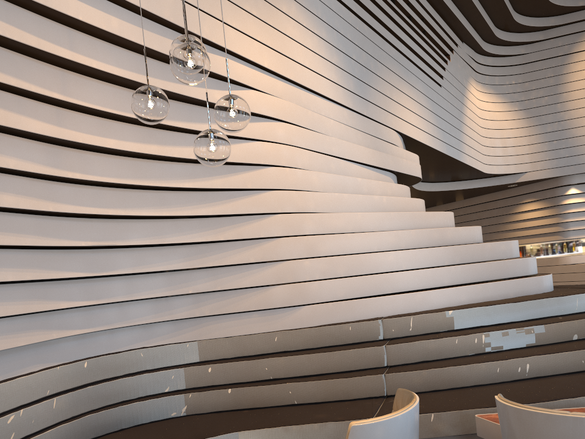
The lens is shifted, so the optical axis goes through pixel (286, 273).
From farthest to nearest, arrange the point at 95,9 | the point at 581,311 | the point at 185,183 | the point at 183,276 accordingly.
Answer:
the point at 581,311
the point at 183,276
the point at 185,183
the point at 95,9

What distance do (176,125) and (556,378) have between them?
3.21 metres

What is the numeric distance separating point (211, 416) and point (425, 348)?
1.67 meters

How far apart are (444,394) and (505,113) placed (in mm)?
8441

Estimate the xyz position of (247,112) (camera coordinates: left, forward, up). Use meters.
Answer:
(0.18, 2.25, 0.72)

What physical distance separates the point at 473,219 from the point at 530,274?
8025 mm

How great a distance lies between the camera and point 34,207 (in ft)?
8.68

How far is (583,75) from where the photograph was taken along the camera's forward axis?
385 inches

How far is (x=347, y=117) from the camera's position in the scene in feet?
16.1

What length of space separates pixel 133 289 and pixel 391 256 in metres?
2.12

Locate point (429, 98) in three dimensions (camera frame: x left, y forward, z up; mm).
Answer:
(-2019, 7127, 2481)

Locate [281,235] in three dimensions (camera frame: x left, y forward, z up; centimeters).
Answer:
(4, 384, 29)

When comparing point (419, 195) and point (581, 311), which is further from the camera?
point (419, 195)

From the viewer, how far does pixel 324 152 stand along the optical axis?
4.39 metres

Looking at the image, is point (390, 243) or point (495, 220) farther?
point (495, 220)

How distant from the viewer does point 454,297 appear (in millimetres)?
4310

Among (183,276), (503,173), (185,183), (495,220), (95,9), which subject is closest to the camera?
(95,9)

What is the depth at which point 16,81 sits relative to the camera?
2381 millimetres

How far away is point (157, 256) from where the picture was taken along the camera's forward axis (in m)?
3.49

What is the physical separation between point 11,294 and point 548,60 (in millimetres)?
10781

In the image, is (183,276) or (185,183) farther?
(183,276)

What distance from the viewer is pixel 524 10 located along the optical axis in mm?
9390

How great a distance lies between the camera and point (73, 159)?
2.81 m
